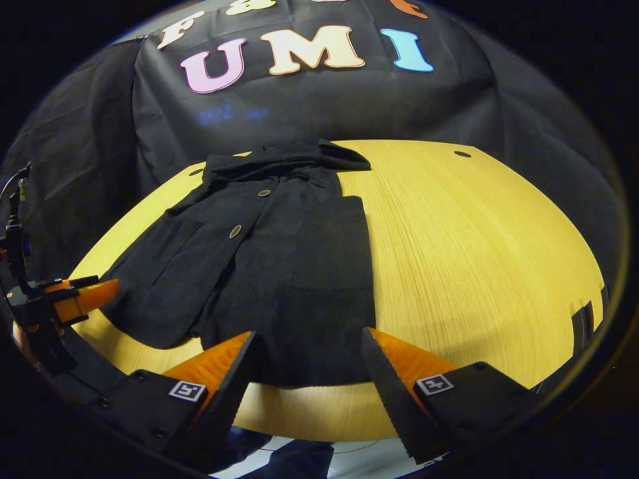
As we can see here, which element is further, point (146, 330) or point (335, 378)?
point (146, 330)

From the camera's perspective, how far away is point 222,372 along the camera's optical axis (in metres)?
0.081

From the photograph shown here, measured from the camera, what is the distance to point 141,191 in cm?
79.0

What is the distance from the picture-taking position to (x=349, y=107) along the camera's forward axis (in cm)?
67.3

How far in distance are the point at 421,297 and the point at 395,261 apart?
0.049 metres

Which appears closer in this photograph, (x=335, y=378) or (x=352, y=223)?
(x=335, y=378)

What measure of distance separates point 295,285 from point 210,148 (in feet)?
2.942

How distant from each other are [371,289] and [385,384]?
92 mm

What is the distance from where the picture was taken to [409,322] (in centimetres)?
14.5

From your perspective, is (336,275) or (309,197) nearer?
(336,275)

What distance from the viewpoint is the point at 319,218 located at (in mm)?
255

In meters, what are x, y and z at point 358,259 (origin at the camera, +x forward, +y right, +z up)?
(0.196, 0.036, -0.019)

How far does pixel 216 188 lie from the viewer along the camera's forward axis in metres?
0.389

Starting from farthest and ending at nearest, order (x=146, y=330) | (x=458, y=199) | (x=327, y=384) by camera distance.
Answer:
(x=458, y=199)
(x=146, y=330)
(x=327, y=384)

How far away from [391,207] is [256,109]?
0.737 metres

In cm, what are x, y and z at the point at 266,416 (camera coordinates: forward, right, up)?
(9.5, -3.2, -13.1)

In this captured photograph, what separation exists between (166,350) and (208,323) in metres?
0.057

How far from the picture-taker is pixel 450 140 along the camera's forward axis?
0.713m

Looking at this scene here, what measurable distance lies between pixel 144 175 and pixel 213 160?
74.2cm

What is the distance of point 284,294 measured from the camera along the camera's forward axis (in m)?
0.173

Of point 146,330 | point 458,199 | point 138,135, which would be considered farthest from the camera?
point 138,135

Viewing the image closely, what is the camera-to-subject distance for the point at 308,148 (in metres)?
0.409

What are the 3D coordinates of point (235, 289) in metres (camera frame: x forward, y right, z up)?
(0.187, -0.077, -0.051)
